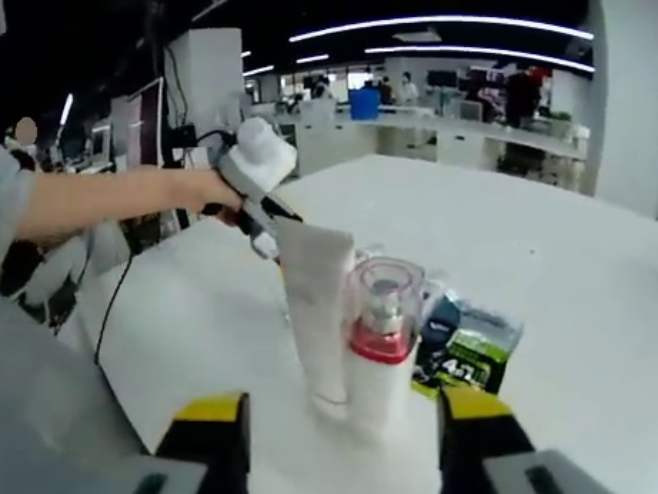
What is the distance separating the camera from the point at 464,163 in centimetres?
214.0

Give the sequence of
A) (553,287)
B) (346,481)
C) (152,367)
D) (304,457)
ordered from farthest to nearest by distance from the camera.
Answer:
(553,287) → (152,367) → (304,457) → (346,481)

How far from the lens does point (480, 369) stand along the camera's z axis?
10.43 inches

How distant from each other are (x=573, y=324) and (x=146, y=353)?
0.57 metres

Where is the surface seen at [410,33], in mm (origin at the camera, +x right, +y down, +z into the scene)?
(1399, -3894, 4277)

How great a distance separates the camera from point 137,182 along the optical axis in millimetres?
275

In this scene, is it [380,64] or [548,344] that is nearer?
[548,344]

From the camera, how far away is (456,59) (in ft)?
13.88

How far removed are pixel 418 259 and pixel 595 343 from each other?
310mm

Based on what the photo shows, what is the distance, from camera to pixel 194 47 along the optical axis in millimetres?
3534

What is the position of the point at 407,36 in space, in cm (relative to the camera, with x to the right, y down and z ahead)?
(135.3, -385.0, 432.7)

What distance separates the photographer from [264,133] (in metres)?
0.28

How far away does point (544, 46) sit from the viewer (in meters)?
3.36

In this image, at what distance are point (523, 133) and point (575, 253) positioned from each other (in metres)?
2.62

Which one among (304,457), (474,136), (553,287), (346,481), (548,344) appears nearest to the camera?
(346,481)

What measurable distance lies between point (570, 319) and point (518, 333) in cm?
9.9

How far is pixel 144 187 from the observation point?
279 mm

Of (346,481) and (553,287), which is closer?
(346,481)

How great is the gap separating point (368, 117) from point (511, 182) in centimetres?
224.3

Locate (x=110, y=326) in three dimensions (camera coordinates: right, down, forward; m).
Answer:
(-0.350, 0.120, 0.372)

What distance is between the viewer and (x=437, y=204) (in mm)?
677

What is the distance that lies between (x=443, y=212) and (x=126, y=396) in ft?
2.22
